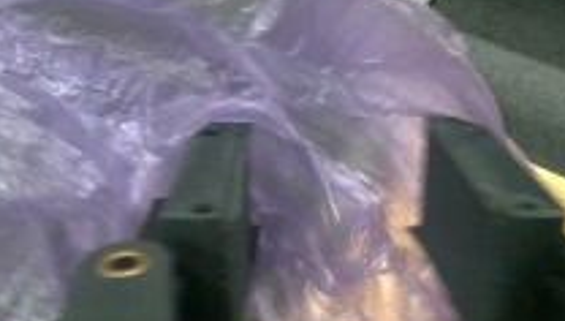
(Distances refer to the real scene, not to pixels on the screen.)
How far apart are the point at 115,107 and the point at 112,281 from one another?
4.64 inches

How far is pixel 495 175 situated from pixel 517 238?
1.2 centimetres

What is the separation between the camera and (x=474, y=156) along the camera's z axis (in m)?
0.09

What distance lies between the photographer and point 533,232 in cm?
7.4

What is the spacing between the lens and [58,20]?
0.609ft

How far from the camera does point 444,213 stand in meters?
0.09

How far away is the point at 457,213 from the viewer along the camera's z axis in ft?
0.29

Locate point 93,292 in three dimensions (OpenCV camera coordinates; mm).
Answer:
(-20, 14, 64)

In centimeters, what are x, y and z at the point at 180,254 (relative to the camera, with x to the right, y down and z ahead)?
(-1.3, 1.2, 7.5)

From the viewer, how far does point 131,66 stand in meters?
0.18

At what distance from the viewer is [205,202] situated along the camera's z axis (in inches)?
3.05

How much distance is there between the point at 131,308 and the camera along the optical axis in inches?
2.45

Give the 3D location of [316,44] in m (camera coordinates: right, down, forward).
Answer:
(0.010, -0.035, 0.179)

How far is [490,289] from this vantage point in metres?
0.08
